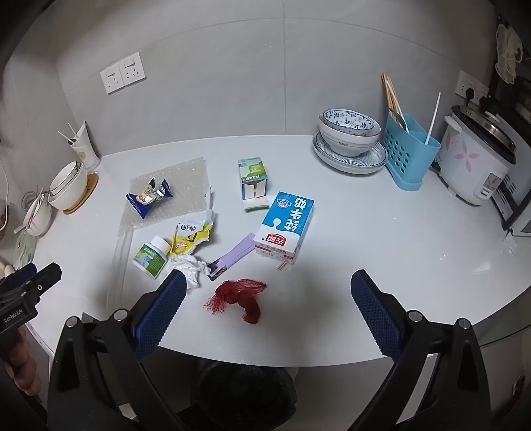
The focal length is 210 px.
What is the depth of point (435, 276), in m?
0.275
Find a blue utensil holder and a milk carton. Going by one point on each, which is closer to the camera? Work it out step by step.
Blue utensil holder: at (410, 159), depth ≈ 35.5 cm
Milk carton: at (279, 237), depth ≈ 30.0 cm
Comparison: 30.0 < 35.5
Answer: milk carton
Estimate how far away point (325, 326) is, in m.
0.253
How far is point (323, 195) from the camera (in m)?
0.404
